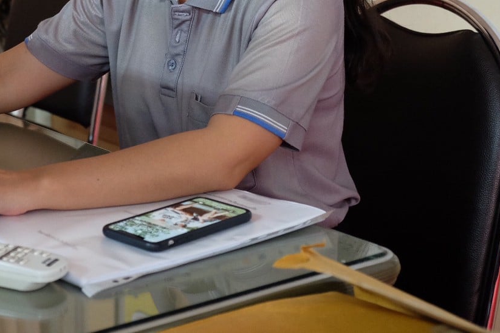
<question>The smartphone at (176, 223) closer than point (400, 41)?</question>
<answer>Yes.</answer>
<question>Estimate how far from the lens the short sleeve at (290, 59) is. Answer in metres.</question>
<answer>1.664m.</answer>
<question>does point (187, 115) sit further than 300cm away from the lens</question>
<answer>No.</answer>
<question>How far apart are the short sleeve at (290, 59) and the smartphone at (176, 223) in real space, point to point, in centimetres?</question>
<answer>30.3cm.</answer>
